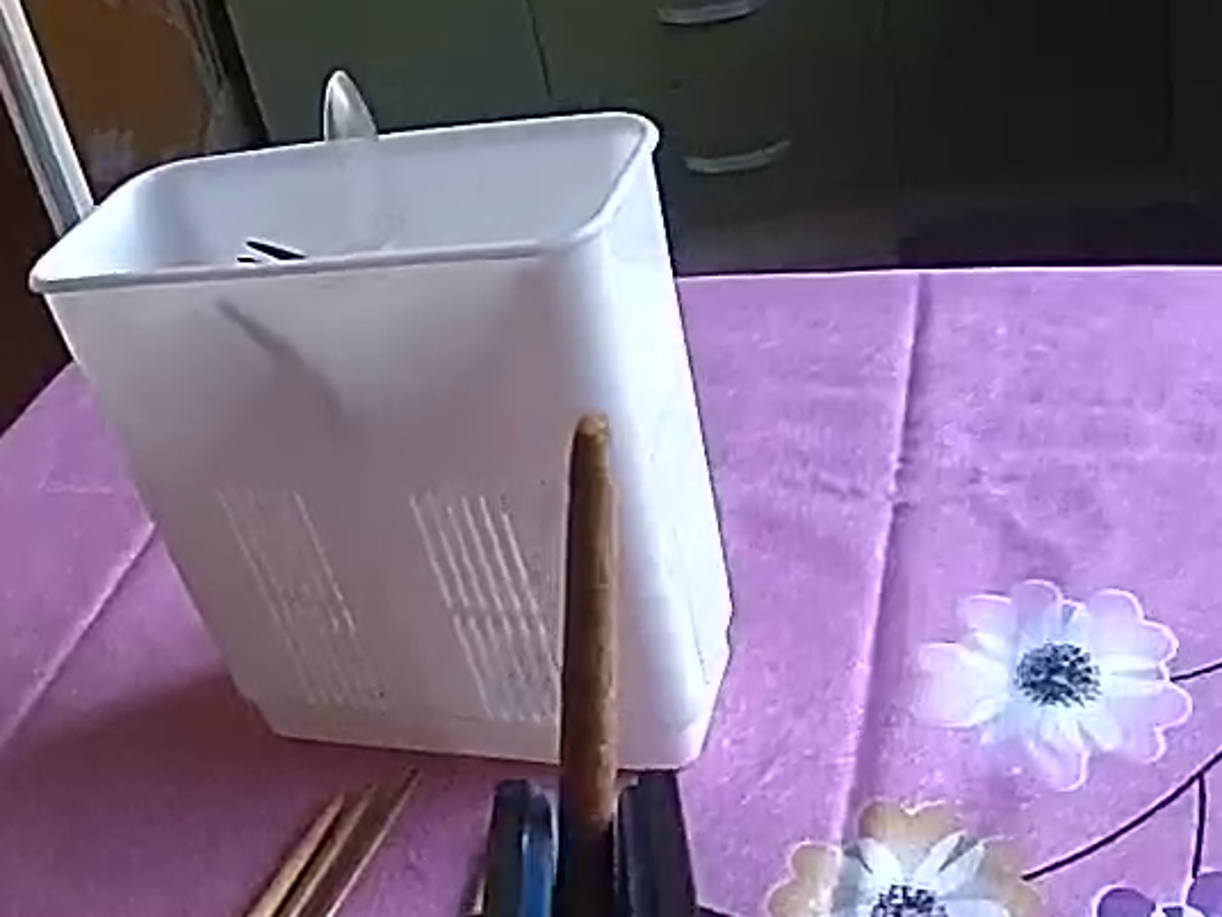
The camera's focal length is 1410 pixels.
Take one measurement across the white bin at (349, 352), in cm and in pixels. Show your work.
Real span ~ 16.4 cm
Opposite edges: (338, 140), (425, 752)
Apparent span = sqrt((425 - 338)**2 + (752 - 140)**2) = 618 px
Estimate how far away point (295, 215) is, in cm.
34.8
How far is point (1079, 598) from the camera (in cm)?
37.7
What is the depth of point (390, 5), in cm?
179.8
